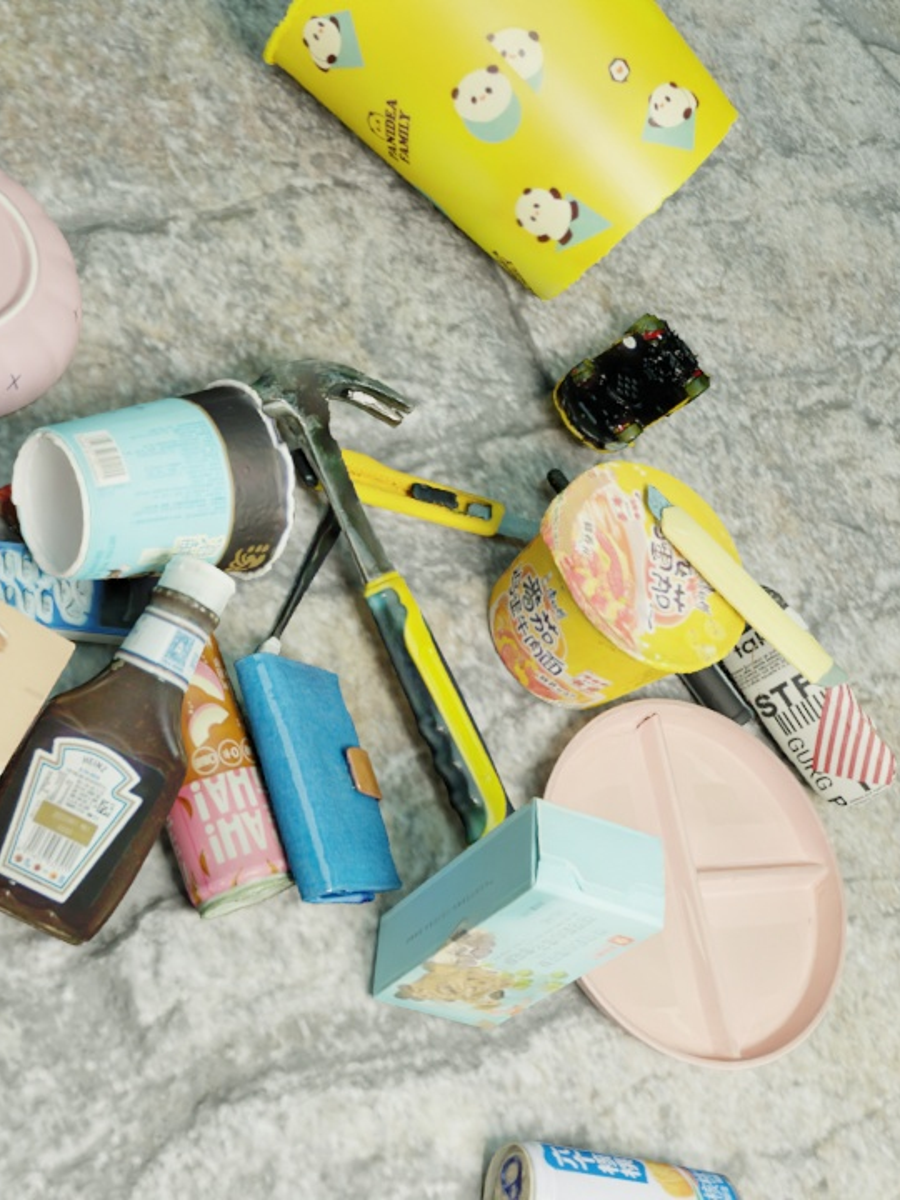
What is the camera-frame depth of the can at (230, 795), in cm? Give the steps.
Edge pixels: (204, 649), (280, 892)
Physical size across the view ≈ 13.4 cm
Size in the image = √((280 - 204)² + (892 - 649)²) = 255 px
Focal length ≈ 1530 px
Distance from the camera = focal length · physical size / size in the image = 1530 · 13.4 / 255 = 80.4 cm
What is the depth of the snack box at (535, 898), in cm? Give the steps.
Edge pixels: (378, 1001), (655, 836)
Physical size across the view ≈ 16.5 cm
Size in the image = √((655 - 378)² + (1001 - 836)²) = 322 px
Distance from the camera = focal length · physical size / size in the image = 1530 · 16.5 / 322 = 78.4 cm
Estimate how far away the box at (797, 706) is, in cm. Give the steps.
Edge pixels: (744, 631), (876, 793)
Physical size across the view ≈ 14.1 cm
Size in the image = √((876 - 744)² + (793 - 631)²) = 209 px
Distance from the camera = focal length · physical size / size in the image = 1530 · 14.1 / 209 = 103.2 cm
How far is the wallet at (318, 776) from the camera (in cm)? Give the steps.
Edge pixels: (279, 654), (353, 902)
Physical size across the view ≈ 13.9 cm
Size in the image = √((353 - 279)² + (902 - 654)²) = 259 px
Distance from the camera = focal length · physical size / size in the image = 1530 · 13.9 / 259 = 82.1 cm
